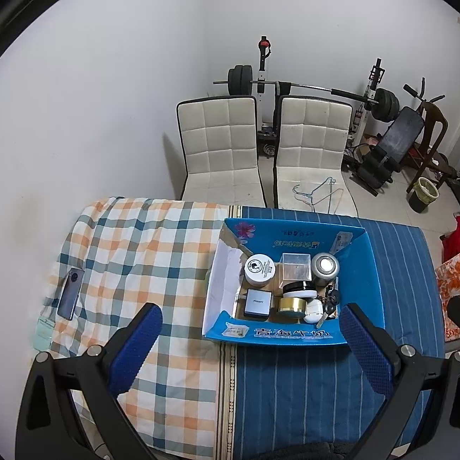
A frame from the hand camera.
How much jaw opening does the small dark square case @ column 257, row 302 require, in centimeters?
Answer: approximately 5.3 centimeters
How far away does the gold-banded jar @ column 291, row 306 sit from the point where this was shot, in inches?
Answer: approximately 16.4 inches
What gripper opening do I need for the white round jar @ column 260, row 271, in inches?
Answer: approximately 2.7 inches
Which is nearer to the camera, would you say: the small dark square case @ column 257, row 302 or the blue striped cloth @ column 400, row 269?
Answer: the small dark square case
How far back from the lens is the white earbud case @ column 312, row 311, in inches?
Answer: approximately 17.4 inches
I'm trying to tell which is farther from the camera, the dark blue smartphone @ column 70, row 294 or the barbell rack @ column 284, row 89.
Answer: the barbell rack
